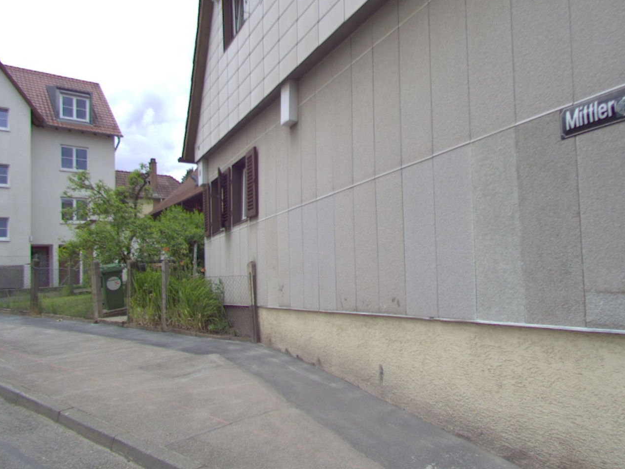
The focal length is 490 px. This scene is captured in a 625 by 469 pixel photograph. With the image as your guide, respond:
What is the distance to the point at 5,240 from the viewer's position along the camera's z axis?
95.1ft

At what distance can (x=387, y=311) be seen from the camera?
4362mm

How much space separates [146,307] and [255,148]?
3700 millimetres

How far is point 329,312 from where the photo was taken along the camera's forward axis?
534 centimetres

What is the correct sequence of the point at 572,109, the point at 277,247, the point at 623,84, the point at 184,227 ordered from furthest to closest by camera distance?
the point at 184,227, the point at 277,247, the point at 572,109, the point at 623,84

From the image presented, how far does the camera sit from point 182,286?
29.6ft

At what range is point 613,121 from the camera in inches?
99.6

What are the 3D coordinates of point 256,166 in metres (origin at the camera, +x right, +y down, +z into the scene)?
(-0.84, -0.99, 7.52)

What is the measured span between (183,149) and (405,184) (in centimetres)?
741

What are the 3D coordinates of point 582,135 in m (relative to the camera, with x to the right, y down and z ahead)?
(1.54, -0.55, 2.76)

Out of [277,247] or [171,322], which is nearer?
[277,247]

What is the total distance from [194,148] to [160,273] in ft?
9.50

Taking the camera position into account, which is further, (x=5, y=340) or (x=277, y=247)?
(x=5, y=340)

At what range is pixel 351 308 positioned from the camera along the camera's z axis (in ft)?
16.1

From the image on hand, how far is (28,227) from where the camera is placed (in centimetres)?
2527

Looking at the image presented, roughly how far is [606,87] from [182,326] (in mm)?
7412

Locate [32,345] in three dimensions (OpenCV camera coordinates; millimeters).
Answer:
(-4683, 1807, 8500)

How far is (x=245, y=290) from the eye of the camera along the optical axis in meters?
8.08

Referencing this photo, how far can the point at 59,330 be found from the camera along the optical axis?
33.5 ft

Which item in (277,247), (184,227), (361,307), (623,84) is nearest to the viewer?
(623,84)

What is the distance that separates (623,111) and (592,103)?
8.3 inches

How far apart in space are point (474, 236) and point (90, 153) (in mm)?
28616

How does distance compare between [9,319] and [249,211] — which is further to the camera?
[9,319]
